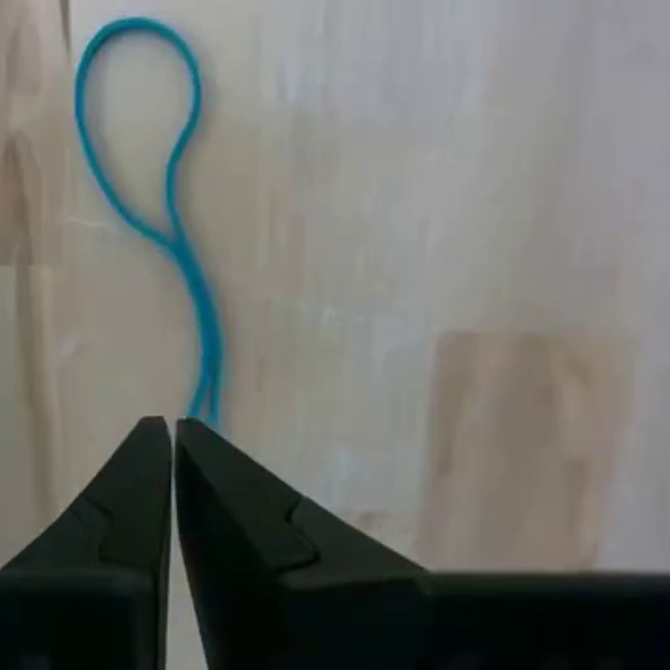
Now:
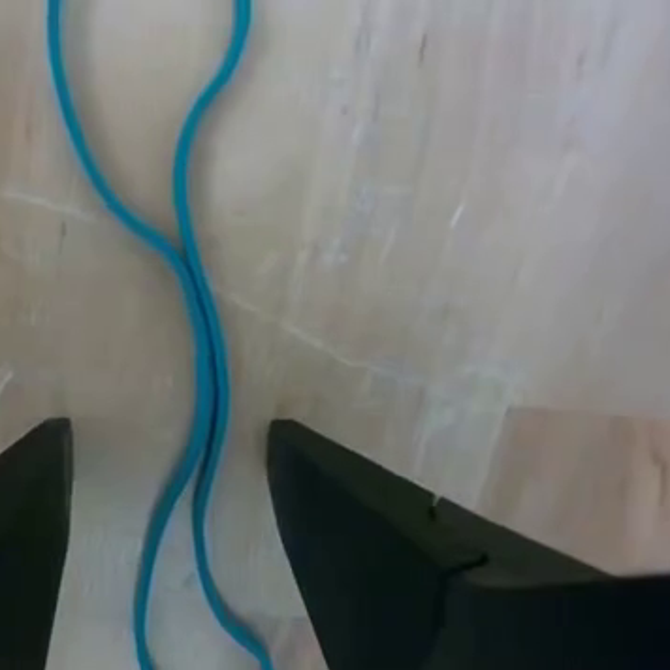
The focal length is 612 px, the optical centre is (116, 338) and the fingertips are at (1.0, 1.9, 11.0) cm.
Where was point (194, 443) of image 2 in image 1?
[203, 373]
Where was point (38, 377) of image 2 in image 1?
[96, 338]
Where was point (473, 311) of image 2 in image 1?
[395, 267]
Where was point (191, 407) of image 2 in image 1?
[198, 350]
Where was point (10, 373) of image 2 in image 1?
[77, 337]
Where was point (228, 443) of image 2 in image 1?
[228, 373]
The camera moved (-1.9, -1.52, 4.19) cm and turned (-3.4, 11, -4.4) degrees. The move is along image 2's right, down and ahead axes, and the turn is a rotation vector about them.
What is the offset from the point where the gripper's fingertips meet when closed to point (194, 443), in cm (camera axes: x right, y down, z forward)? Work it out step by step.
Same point in image 1: (203, 373)
Lens distortion: small
Without the rotation = (203, 373) rotated by (3.4, -11, 4.4) degrees = (83, 338)
Shift in x = 83 − 194 = -111 px
Pixels from centre = 83 − 116 = -33 px
Depth = (focal length × move right − pixels from centre × move ahead) / shift = (612 × (-1.9) − (-33) × 4.19) / (-111) = (-1162.8 − (-138.27)) / (-111) = -1024.53 / (-111) = 9.2 cm
Right of the camera = (x − centre x) × depth / focal length = (194 − 116) × 9.2 / 612 = 1.2 cm
Down from the camera = (y − centre y) × depth / focal length = (443 − 338) × 9.2 / 612 = 1.6 cm
Offset = (right, down, depth) − fingertips = (1.2, 1.6, 9.2) − (1.0, 1.9, 11.0) = (0.2, -0.3, -1.8) cm
Between the fingers? yes
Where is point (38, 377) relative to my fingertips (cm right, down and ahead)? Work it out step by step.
Same point in image 1: (96, 338)
Lens distortion: small
Without the rotation = (96, 338) rotated by (3.4, -11, 4.4) degrees = (-22, 295)
Shift in y = 295 − 377 = -82 px
Pixels from centre = 295 − 338 = -43 px
Depth = (focal length × move down − pixels from centre × move ahead) / shift = (612 × (-1.52) − (-43) × 4.19) / (-82) = (-930.24 − (-180.17)) / (-82) = -750.07 / (-82) = 9.1 cm
Right of the camera = (x − centre x) × depth / focal length = (38 − 116) × 9.1 / 612 = -1.2 cm
Down from the camera = (y − centre y) × depth / focal length = (377 − 338) × 9.1 / 612 = 0.6 cm
Offset = (right, down, depth) − fingertips = (-1.2, 0.6, 9.1) − (1.0, 1.9, 11.0) = (-2.2, -1.3, -1.9) cm
Between the fingers? no
